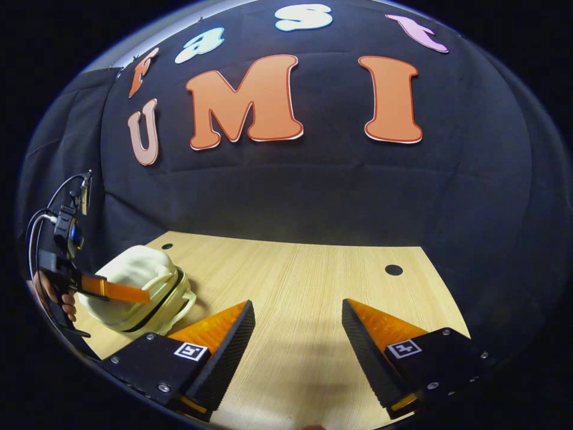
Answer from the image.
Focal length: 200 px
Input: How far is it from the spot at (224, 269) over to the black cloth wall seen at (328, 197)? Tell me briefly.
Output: 37.9 centimetres
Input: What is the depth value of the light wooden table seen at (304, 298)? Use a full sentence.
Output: The light wooden table seen at (304, 298) sits about 41.2 centimetres away.
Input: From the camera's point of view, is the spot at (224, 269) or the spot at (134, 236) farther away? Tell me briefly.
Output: The spot at (134, 236), I'd say.
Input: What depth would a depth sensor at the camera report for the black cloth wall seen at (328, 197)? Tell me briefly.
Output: About 52.2 centimetres.
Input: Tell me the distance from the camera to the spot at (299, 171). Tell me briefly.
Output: I'd estimate 50.3 centimetres.
